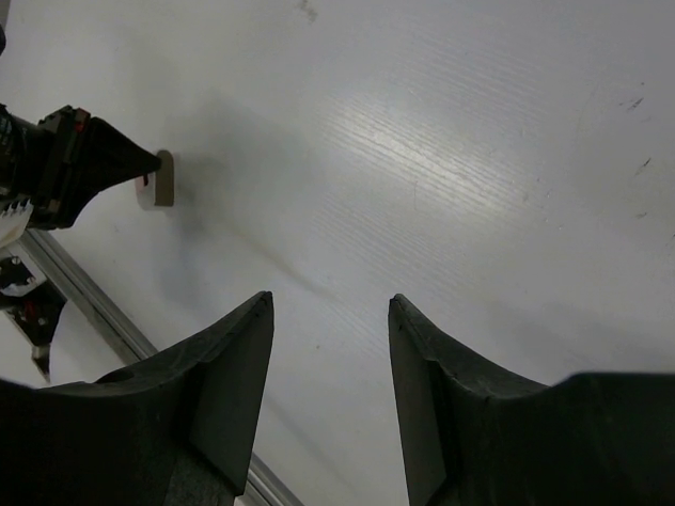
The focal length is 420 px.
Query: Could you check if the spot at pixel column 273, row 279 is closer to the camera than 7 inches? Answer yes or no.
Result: No
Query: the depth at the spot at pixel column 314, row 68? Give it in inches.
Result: About 13.9 inches
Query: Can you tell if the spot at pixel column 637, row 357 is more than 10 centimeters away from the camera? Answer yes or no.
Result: Yes
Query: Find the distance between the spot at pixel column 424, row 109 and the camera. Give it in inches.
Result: About 12.0 inches
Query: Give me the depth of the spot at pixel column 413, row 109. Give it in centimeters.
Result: About 31.0 centimeters
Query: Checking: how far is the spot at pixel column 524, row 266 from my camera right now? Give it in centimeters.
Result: About 27.4 centimeters
